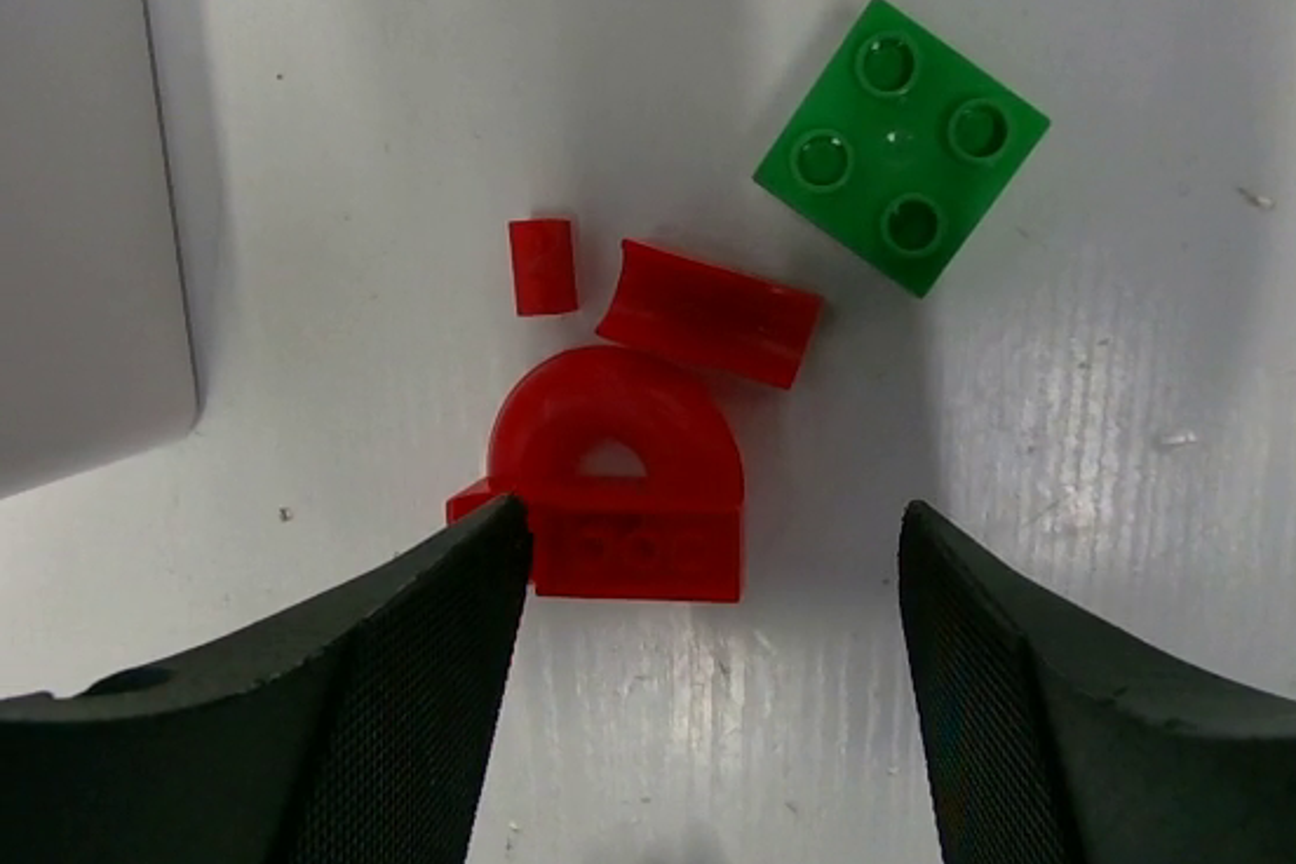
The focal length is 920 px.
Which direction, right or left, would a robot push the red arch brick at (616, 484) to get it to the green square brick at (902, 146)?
Right.
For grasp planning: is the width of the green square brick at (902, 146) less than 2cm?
Nope.
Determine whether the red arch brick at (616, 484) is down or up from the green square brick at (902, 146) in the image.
Down.
